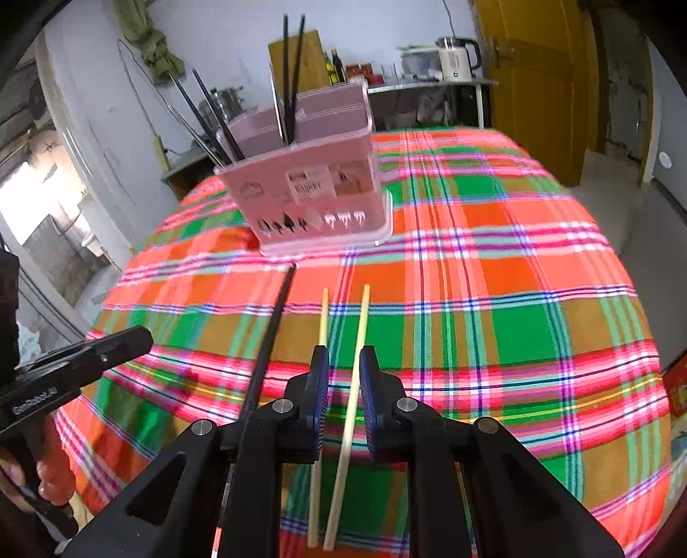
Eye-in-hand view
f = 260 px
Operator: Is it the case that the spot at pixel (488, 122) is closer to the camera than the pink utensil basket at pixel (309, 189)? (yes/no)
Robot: No.
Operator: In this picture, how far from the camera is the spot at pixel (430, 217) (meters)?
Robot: Depth: 0.255 m.
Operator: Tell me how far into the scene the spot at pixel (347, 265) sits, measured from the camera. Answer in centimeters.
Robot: The spot at pixel (347, 265) sits about 23.8 cm away.
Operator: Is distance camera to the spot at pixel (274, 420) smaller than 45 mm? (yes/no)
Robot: No.
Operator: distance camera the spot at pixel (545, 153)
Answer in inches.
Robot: Around 44.6 in.
